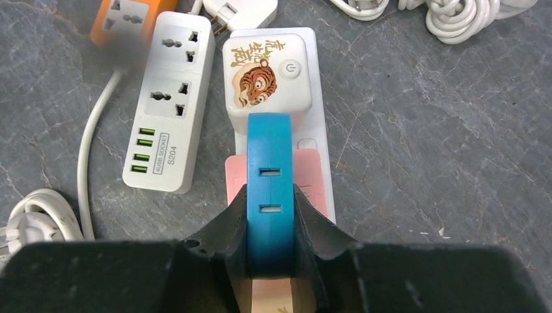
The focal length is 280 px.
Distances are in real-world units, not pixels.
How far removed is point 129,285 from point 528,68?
41.1 centimetres

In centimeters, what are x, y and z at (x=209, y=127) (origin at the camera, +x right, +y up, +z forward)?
(-6.1, 2.8, 26.5)

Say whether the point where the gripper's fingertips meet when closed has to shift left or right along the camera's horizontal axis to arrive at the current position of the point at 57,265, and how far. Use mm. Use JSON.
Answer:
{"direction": "left", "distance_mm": 24}

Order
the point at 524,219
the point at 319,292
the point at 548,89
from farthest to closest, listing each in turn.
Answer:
the point at 548,89
the point at 524,219
the point at 319,292

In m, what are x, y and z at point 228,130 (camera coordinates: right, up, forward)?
(-0.044, 0.026, 0.266)

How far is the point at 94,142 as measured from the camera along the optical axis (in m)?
0.255

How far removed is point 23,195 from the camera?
0.243m

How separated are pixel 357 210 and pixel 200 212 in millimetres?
143

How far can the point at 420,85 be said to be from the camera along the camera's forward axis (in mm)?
288

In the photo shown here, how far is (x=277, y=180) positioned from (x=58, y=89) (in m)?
0.270

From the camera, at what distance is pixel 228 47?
7.30 inches

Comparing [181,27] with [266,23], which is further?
[266,23]

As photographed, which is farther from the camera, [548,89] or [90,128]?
[548,89]

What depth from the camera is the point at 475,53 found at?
0.982ft

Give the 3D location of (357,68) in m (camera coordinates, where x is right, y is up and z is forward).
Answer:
(0.085, 0.091, 0.286)

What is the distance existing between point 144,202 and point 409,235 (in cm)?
24.5

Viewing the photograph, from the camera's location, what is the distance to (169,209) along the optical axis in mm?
250

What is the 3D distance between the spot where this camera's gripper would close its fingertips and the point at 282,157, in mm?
52

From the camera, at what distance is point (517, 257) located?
0.033 m

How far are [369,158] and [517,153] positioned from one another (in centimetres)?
15.6

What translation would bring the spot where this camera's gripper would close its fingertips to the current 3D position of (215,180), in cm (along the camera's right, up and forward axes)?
(-5.3, -0.4, 10.7)

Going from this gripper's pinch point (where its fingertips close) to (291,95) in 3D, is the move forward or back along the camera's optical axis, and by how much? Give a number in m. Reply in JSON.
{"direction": "forward", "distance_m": 0.033}

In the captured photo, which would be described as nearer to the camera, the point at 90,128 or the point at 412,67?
the point at 90,128

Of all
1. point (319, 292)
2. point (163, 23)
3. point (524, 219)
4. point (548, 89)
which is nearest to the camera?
point (319, 292)

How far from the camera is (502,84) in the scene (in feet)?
0.968

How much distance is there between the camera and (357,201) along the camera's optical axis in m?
0.263

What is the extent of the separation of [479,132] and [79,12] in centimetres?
41.9
